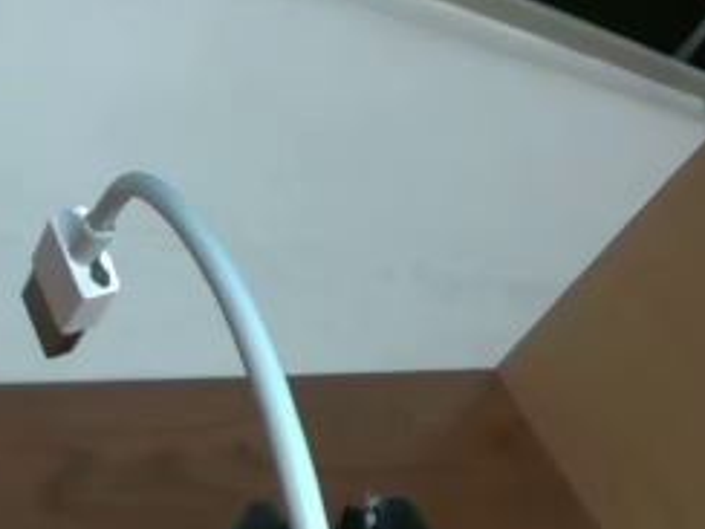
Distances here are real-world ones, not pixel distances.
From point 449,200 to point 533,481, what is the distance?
1.141 ft

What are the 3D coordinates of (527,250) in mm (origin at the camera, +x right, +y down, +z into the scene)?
(164, -15, 891)

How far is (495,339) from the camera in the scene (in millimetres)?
1011

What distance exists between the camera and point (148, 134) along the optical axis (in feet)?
1.807

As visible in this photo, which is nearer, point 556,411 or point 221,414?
point 221,414

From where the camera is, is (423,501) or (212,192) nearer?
(212,192)

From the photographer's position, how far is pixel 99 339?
68.3 centimetres

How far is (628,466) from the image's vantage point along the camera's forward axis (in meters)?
0.940

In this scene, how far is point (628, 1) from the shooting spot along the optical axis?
788mm

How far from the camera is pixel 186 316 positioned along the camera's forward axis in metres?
0.714

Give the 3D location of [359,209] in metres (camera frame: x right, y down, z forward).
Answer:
(0.005, -0.042, 0.711)

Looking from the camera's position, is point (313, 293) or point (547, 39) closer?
point (547, 39)

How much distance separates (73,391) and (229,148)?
0.238 meters

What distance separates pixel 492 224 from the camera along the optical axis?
0.824m

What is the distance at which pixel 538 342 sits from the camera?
1.018 m

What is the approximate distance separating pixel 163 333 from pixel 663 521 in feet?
1.708

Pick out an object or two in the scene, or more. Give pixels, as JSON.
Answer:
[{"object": "white plug", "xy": [70, 284]}, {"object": "white cable", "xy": [244, 330]}]

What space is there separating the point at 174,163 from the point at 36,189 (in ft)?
0.280
